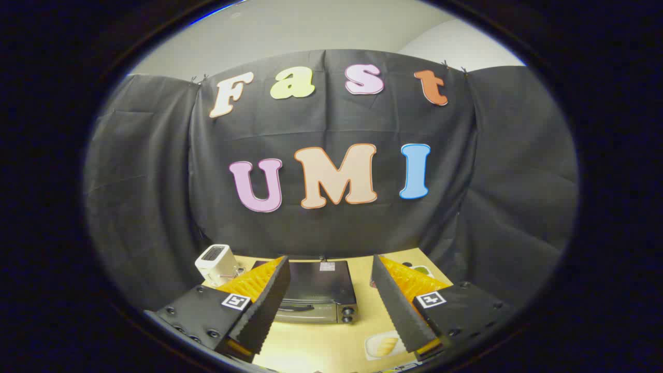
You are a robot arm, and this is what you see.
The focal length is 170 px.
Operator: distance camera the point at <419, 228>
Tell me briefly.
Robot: The z-distance from the camera to the point at <419, 228> is 84.3 cm.
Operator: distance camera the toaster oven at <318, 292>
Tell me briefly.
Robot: The z-distance from the camera to the toaster oven at <318, 292> is 38.0 cm.
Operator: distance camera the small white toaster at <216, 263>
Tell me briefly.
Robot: The z-distance from the camera to the small white toaster at <216, 263> is 50.8 cm.
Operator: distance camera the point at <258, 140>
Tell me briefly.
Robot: The z-distance from the camera to the point at <258, 140> is 69.7 cm.
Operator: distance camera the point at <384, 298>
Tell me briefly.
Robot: The z-distance from the camera to the point at <384, 298> is 9.5 cm.
